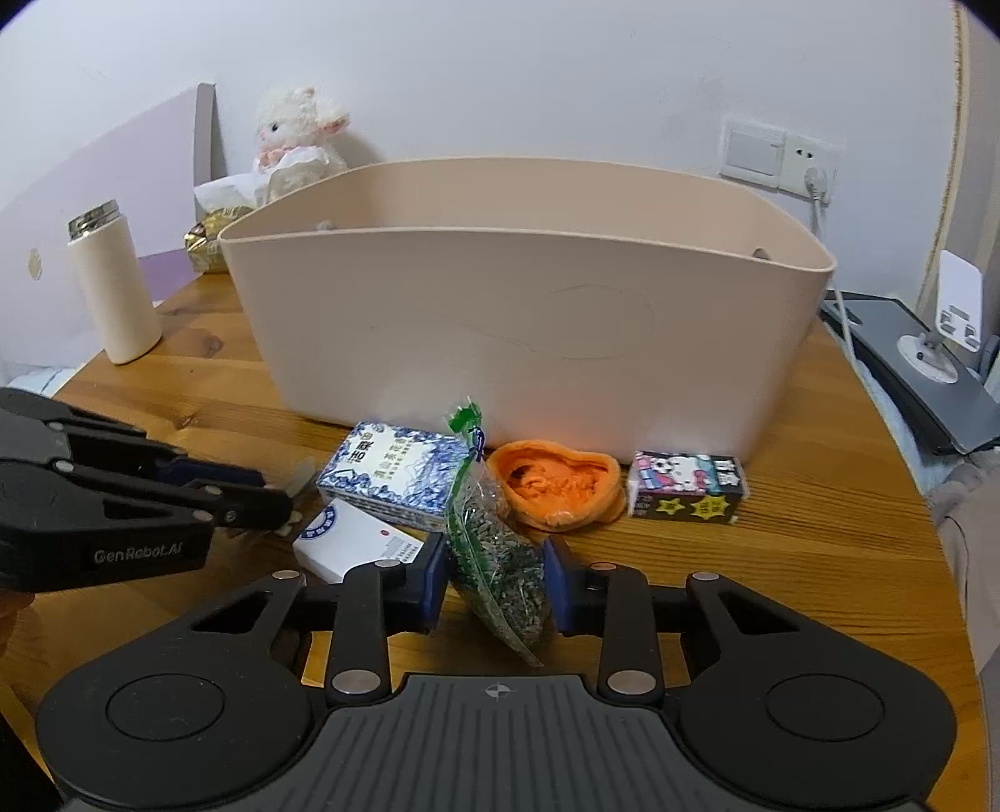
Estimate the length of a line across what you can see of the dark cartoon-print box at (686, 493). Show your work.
Real size ≈ 3.0 cm
Edge pixels: (684, 521), (689, 454)
Apparent size = √((689 - 684)² + (521 - 454)²) = 67 px
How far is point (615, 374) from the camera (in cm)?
17.9
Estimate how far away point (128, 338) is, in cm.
33.0
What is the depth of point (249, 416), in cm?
27.0
